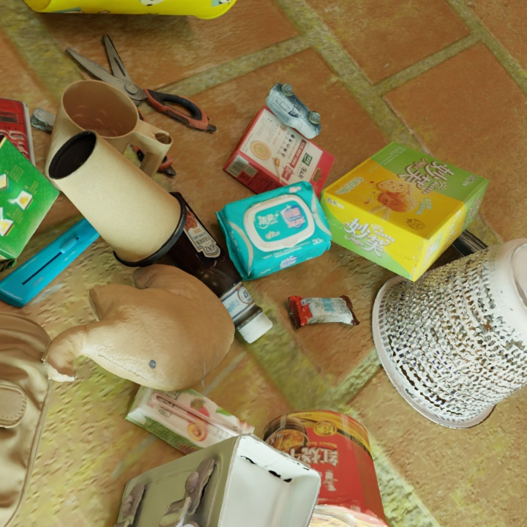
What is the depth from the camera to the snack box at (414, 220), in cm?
92.8
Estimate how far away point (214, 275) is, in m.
0.75
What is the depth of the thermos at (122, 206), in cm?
67.1
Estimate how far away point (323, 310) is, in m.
0.83
